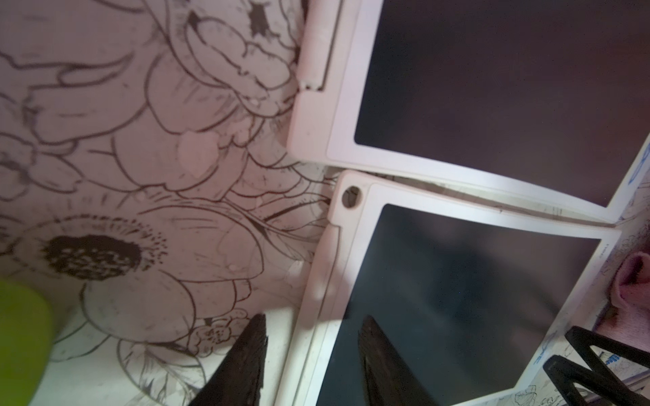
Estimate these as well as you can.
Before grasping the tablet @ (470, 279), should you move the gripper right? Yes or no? Yes.
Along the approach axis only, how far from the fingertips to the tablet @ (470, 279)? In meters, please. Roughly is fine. About 0.03 m.
